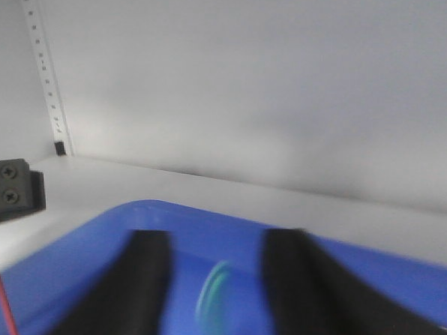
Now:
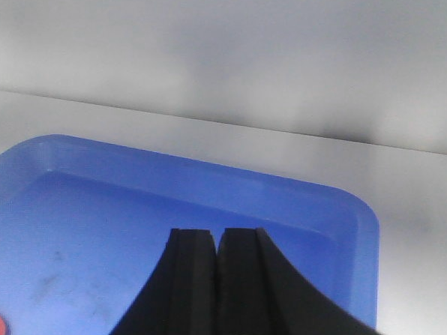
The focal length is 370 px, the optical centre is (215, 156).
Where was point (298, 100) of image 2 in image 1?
[426, 174]
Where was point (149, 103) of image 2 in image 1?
[243, 174]
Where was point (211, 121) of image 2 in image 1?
[313, 195]
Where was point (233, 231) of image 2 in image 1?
on the gripper
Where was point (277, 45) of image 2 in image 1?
[400, 110]
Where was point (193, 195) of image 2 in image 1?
hidden
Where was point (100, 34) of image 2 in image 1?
[200, 104]
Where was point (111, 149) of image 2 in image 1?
[210, 216]
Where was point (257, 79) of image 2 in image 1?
[373, 148]
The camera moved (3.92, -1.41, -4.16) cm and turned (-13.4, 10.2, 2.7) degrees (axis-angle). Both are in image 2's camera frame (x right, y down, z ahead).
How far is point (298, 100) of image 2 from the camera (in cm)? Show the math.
Same point in image 1: (426, 174)
Lens distortion: small
With the camera's turn undone = (426, 174) rotated by (13.4, -10.2, -2.7) degrees = (347, 81)
Shift in x = 347 − 298 = 49 px
Pixels from centre = 347 − 215 = 132 px
Depth = (focal length × move right − pixels from centre × move ahead) / shift = (370 × 3.92 − 132 × (-4.16)) / 49 = (1450.4 − (-549.12)) / 49 = 1999.52 / 49 = 40.8 cm
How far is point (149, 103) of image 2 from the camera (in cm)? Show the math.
Same point in image 1: (243, 174)
Lens distortion: small
With the camera's turn undone = (243, 174) rotated by (13.4, -10.2, -2.7) degrees = (175, 87)
Shift in x = 175 − 149 = 26 px
Pixels from centre = 175 − 215 = -40 px
Depth = (focal length × move right − pixels from centre × move ahead) / shift = (370 × 3.92 − (-40) × (-4.16)) / 26 = (1450.4 − 166.4) / 26 = 1284 / 26 = 49.4 cm
